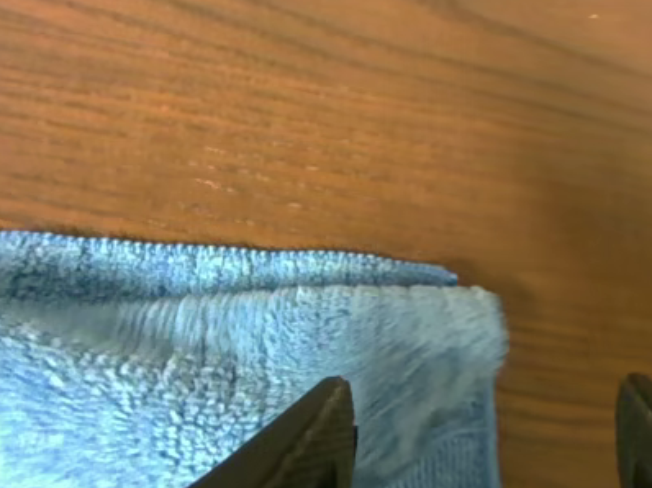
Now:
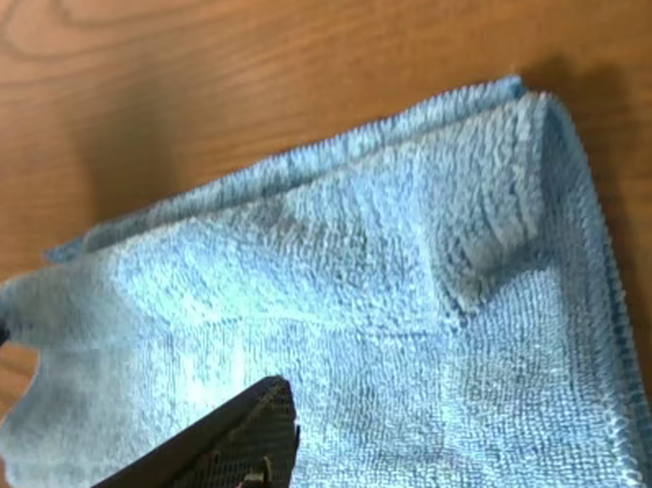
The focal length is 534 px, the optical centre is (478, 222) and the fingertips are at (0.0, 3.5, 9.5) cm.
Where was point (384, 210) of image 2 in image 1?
[277, 349]
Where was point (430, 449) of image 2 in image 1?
out of view
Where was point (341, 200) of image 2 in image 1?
[205, 330]
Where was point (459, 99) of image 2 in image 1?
[367, 264]
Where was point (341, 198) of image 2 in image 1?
[206, 329]
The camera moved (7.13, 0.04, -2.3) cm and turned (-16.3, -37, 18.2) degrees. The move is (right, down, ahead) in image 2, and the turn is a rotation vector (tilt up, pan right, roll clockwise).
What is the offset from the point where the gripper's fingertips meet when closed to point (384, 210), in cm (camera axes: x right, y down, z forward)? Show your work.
Match in image 1: (277, 349)
Lens distortion: small
Without the rotation = (277, 349) rotated by (16.3, 37, -18.2) degrees = (656, 190)
Parallax in x = 656 - 384 = 272 px
Pixels from centre = 656 - 478 = 178 px
Depth = (focal length * move right - pixels from centre * move ahead) / parallax = (534 * 7.13 - 178 * (-2.3)) / 272 = (3807.42 - (-409.4)) / 272 = 4216.82 / 272 = 15.5 cm
Right of the camera = (x - centre x) * depth / focal length = (384 - 478) * 15.5 / 534 = -2.7 cm
Down from the camera = (y - centre y) * depth / focal length = (210 - 222) * 15.5 / 534 = -0.3 cm
Offset = (right, down, depth) - fingertips = (-2.7, -0.3, 15.5) - (0.0, 3.5, 9.5) = (-2.7, -3.8, 6.0) cm
Is that point where the fingertips would close? no
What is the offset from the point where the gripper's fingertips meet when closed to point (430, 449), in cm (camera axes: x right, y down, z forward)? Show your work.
Match in image 1: out of view, so can't triangulate
Estimated depth ≈ 15.6 cm
Right of the camera = (x - centre x) * depth / focal length = (430 - 478) * 15.6 / 534 = -1.4 cm
Down from the camera = (y - centre y) * depth / focal length = (449 - 222) * 15.6 / 534 = 6.6 cm
Offset = (right, down, depth) - fingertips = (-1.4, 6.6, 15.6) - (0.0, 3.5, 9.5) = (-1.4, 3.1, 6.1) cm
Is that point where the fingertips would close? no
